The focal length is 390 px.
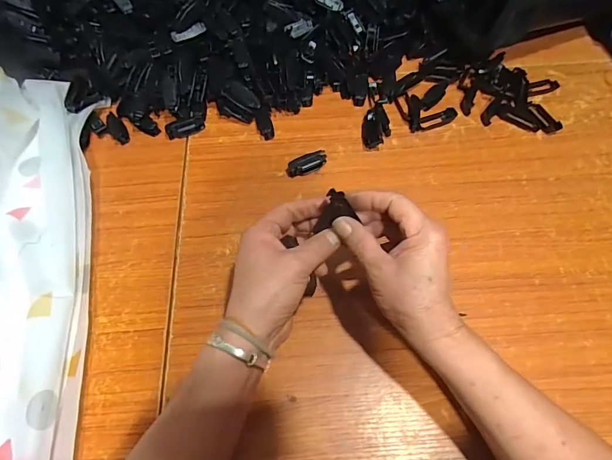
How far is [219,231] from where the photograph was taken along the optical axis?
0.444m

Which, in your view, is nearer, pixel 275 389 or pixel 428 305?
pixel 428 305

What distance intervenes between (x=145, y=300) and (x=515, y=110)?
1.680ft

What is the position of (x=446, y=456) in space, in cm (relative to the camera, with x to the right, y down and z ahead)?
(12.3, 19.7, 34.1)

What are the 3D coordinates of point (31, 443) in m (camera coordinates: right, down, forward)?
(-0.228, 0.177, 0.324)

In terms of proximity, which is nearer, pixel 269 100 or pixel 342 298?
pixel 342 298

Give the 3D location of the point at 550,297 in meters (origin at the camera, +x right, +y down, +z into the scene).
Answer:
(0.252, 0.069, 0.402)

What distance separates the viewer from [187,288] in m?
0.414

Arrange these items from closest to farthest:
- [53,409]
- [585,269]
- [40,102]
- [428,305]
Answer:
[428,305], [53,409], [585,269], [40,102]

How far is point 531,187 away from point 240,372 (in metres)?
0.395

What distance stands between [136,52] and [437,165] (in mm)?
419

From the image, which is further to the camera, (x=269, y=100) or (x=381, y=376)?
(x=269, y=100)

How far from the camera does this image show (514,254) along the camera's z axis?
42.9 cm

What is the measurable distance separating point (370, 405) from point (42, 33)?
2.099 feet

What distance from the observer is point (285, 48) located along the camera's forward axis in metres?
0.496

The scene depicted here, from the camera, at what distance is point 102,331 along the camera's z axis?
397mm

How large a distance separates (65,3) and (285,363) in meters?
0.560

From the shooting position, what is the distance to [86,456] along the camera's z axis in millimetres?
345

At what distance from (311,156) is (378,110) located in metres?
0.113

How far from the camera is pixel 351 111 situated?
528mm

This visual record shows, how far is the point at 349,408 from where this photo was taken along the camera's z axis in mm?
362

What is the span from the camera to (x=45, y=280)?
1.334 feet

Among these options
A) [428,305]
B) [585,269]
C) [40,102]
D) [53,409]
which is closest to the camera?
[428,305]
